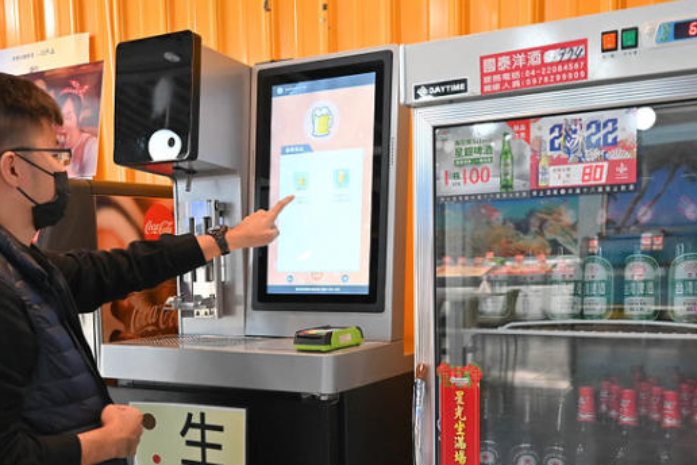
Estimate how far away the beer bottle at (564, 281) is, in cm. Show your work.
Opposite edges: (567, 250), (562, 320)
Physical size ~ 15.5 cm
Size in pixels = sqrt((567 - 562)**2 + (320 - 250)**2) = 70 px
Focal length ~ 820 px
Distance = focal length * physical size / size in pixels = 820 * 15.5 / 70 = 181.6 cm
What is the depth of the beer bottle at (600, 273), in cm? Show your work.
Opposite edges: (596, 237), (596, 319)
Physical size ~ 17.9 cm
Size in pixels = 319 - 237 = 82 px
Distance = focal length * physical size / size in pixels = 820 * 17.9 / 82 = 179.0 cm
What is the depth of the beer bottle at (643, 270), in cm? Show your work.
Opposite edges: (643, 232), (643, 320)
Physical size ~ 18.7 cm
Size in pixels = 320 - 232 = 88 px
Distance = focal length * physical size / size in pixels = 820 * 18.7 / 88 = 174.2 cm
